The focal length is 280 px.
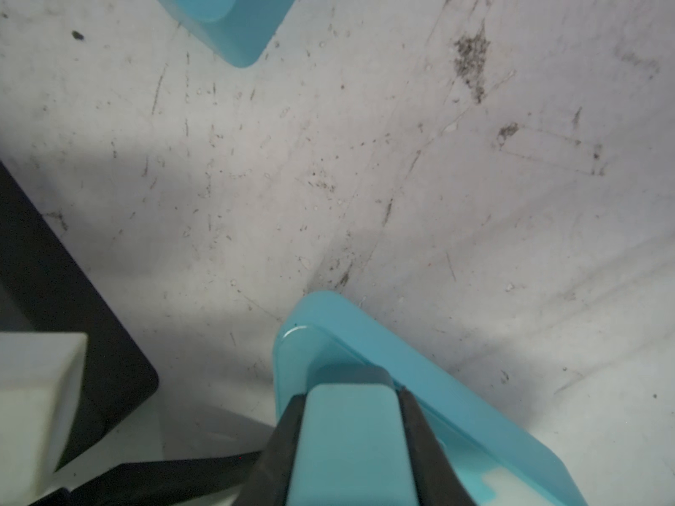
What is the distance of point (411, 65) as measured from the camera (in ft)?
0.411

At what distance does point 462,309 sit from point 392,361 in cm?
5.3

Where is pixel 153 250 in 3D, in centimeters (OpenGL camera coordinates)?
(-8.9, 0.1, -14.3)

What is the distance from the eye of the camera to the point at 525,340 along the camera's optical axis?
139 mm

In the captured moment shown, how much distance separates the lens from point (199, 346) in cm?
14.8

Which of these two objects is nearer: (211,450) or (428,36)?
(428,36)

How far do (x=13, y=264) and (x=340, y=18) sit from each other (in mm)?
168

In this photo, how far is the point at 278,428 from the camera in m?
0.080

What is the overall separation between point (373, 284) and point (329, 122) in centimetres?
7.4

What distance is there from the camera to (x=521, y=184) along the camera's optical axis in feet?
0.425

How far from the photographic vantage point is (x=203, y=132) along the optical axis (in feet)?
0.439

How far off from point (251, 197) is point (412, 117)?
0.272 feet

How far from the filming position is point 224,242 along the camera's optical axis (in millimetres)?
140

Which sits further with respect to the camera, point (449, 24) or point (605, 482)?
point (605, 482)

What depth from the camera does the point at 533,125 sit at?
4.96 inches

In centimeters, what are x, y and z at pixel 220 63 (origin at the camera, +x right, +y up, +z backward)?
(-5.3, 8.1, -12.9)
